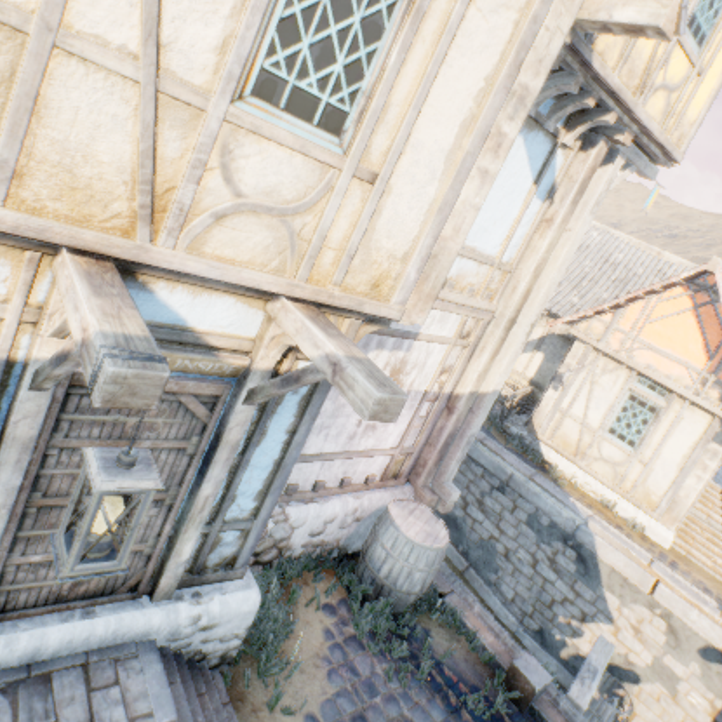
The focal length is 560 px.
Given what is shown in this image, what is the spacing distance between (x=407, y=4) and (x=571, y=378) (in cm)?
1259

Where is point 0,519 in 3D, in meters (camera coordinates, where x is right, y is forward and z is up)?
(-2.36, 3.94, -1.01)

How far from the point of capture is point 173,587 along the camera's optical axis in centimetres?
519

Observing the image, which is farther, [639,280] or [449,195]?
[639,280]

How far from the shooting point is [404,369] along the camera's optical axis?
23.9 feet

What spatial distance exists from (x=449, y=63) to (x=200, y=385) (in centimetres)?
299

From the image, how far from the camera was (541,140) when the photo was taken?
648 cm

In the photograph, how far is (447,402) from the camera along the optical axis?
27.6 ft

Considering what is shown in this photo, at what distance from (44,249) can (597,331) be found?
43.4 ft

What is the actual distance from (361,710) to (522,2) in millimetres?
6871

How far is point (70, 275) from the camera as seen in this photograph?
2.97m

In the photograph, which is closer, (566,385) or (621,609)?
(621,609)

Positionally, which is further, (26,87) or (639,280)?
(639,280)

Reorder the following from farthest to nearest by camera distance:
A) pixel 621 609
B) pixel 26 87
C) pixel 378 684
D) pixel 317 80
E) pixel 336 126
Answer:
pixel 621 609 > pixel 378 684 > pixel 336 126 > pixel 317 80 > pixel 26 87

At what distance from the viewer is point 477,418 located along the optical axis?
877cm

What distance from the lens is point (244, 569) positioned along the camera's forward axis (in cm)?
574

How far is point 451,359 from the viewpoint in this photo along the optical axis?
25.7 ft

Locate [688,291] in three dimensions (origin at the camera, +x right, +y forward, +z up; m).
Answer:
(7.68, 12.62, 1.67)

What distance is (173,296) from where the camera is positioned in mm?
3854

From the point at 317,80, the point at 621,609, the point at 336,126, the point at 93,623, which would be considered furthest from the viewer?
the point at 621,609

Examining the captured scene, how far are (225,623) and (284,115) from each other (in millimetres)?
4626

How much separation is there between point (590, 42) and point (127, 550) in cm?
582

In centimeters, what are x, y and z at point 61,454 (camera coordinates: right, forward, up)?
(-203, 401, -61)
